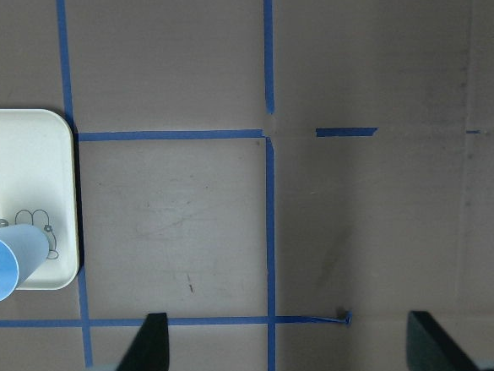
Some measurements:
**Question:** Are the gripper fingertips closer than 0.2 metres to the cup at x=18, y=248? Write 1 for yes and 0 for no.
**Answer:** 0

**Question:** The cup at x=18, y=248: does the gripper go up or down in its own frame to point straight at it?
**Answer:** down

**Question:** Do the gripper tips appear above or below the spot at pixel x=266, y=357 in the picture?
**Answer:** above

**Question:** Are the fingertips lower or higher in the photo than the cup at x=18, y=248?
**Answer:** lower

